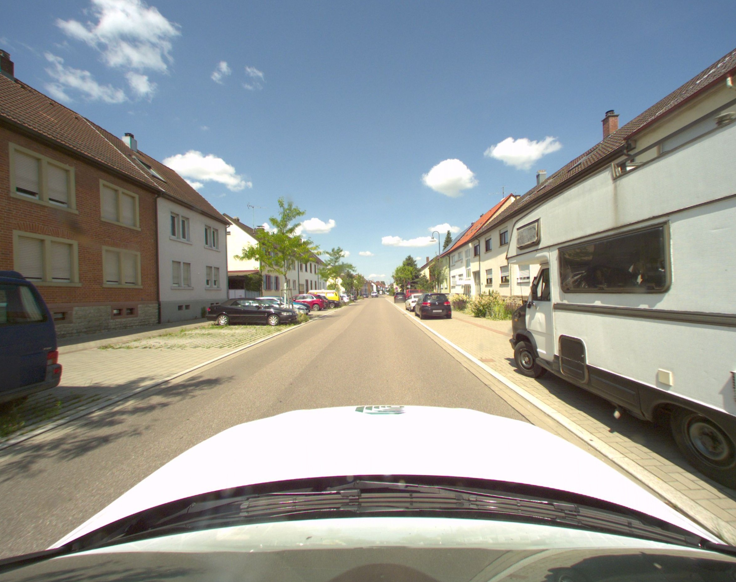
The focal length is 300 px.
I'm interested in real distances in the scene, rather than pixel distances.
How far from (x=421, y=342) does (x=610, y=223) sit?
6.75 metres

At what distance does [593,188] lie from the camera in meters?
3.16

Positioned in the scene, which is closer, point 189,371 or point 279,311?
point 189,371

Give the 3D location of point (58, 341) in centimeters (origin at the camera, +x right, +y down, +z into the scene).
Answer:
(-449, 73, 448)

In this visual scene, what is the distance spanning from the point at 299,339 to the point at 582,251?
8.94 meters

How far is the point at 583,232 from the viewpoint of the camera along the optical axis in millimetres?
3340

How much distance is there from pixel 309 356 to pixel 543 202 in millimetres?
5864

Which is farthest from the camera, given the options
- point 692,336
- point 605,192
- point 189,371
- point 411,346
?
point 411,346

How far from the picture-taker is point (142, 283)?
15790mm

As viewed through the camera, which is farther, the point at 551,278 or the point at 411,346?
the point at 411,346

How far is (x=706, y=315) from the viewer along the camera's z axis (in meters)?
2.10

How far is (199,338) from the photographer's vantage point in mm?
11353

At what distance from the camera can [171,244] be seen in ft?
59.3

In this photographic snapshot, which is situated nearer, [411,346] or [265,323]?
[411,346]

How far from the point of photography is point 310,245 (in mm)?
18931

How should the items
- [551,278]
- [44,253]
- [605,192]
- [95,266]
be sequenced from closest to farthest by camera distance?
[605,192] < [551,278] < [44,253] < [95,266]

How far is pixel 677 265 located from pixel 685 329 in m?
0.49

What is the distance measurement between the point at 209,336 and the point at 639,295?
12942 mm

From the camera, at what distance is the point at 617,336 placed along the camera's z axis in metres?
2.92

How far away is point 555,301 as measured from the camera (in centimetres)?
396

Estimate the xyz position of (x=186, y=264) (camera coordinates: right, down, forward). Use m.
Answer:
(-11.67, -1.66, 19.69)

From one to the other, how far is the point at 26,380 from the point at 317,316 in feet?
58.3

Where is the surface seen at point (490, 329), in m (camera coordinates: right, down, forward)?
(4.65, 1.45, 11.31)
